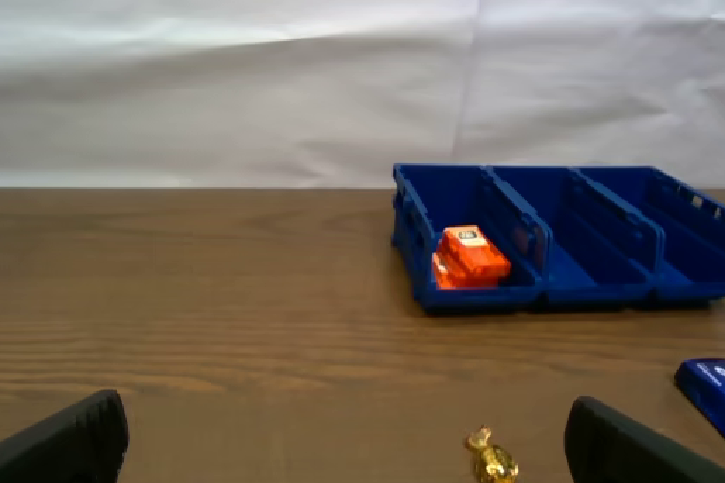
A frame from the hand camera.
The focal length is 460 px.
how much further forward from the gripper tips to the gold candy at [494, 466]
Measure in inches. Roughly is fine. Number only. 5
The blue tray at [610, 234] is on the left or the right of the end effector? right
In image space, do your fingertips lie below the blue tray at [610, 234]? yes
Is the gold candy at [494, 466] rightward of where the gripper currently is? yes
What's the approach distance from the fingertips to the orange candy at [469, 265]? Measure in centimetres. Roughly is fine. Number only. 28
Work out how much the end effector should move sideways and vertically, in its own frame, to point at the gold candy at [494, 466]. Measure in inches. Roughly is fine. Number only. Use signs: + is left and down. [-3, 6]
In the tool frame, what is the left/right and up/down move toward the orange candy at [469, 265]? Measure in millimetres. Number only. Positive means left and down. [-95, 107]
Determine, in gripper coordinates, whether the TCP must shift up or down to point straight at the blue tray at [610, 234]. down
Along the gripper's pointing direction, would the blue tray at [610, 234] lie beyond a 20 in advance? no
